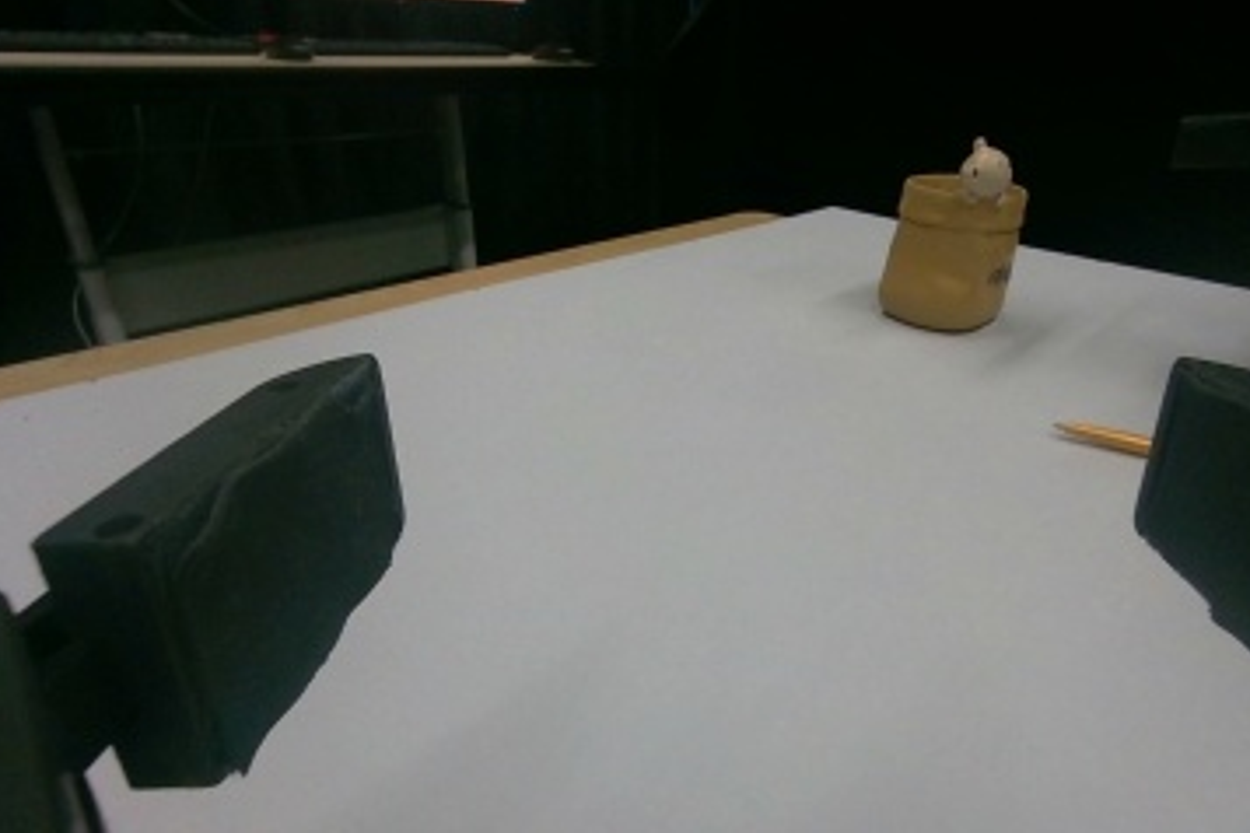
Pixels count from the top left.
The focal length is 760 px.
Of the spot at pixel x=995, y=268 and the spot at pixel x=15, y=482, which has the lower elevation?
spot at pixel x=15, y=482
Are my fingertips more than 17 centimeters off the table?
no
